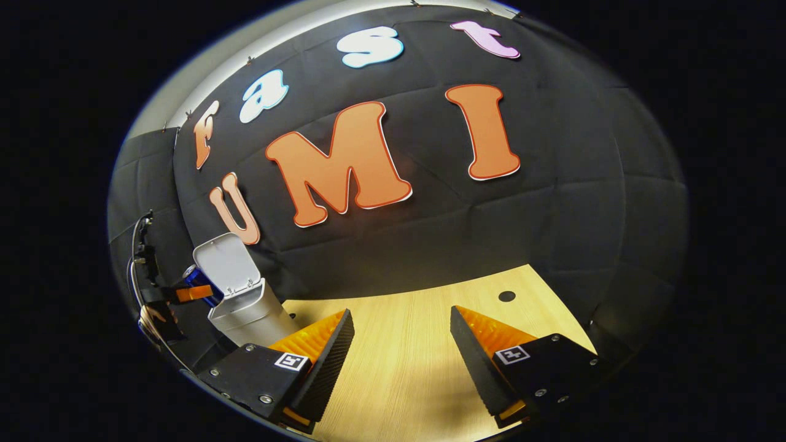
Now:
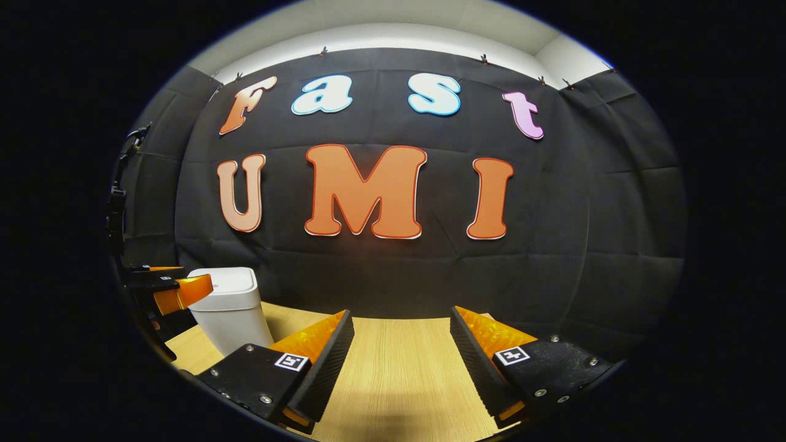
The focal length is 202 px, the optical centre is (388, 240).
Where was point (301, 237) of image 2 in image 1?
[298, 232]
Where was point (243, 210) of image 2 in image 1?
[243, 225]
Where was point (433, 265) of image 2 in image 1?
[444, 222]
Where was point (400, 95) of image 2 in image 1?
[332, 61]
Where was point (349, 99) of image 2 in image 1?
[285, 88]
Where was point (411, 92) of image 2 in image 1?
[343, 54]
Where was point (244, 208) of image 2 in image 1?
[243, 224]
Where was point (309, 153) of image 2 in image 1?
[268, 152]
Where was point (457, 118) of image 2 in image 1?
[406, 57]
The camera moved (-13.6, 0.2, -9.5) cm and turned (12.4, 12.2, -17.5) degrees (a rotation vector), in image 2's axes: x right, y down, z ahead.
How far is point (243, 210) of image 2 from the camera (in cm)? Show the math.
Match in image 1: (243, 225)
Lens distortion: too large to triangulate
Estimated depth ≈ 68.2 cm
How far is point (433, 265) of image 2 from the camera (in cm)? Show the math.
Match in image 1: (444, 222)
Lens distortion: small
Without the rotation = (444, 222) rotated by (-12.4, -12.2, 17.5) degrees = (397, 276)
Disparity in x = 397 - 433 = -36 px
Pixels from centre = 397 - 388 = 9 px
Depth = (focal length · move right - pixels from centre · move ahead) / disparity = (202 · (-13.6) - 9 · (-9.5)) / (-36) = (-2747.2 - (-85.5)) / (-36) = -2661.7 / (-36) = 73.9 cm
